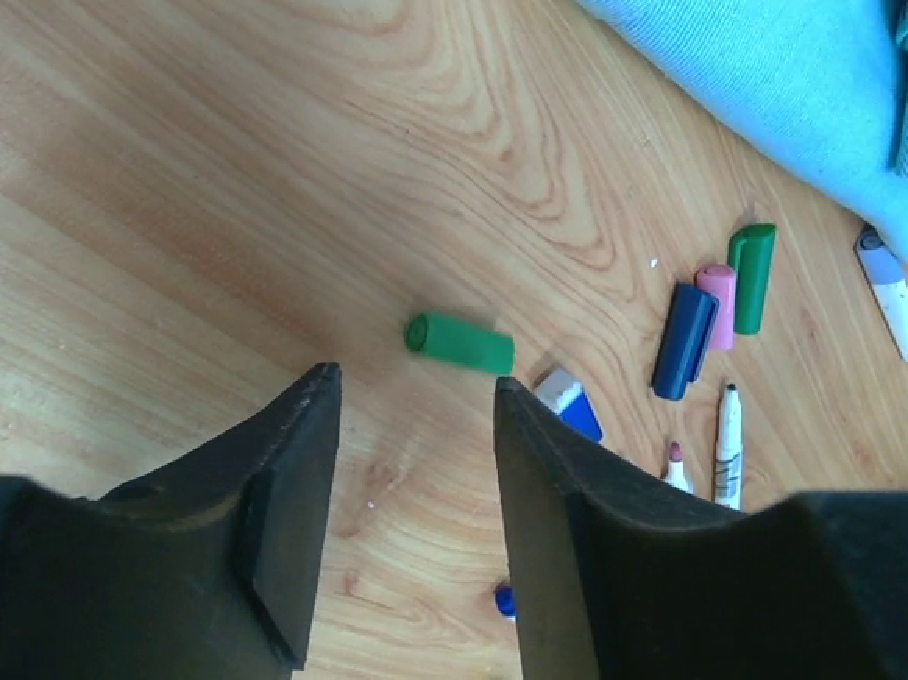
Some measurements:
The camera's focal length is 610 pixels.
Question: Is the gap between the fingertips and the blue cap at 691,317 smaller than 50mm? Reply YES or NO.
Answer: NO

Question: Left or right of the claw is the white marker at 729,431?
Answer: right

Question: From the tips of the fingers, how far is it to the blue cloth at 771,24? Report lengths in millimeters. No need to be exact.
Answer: about 129mm

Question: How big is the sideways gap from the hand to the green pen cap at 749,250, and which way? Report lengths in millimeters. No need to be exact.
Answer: right by 117mm

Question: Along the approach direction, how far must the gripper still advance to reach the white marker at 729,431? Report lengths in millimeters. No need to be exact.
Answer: about 44mm

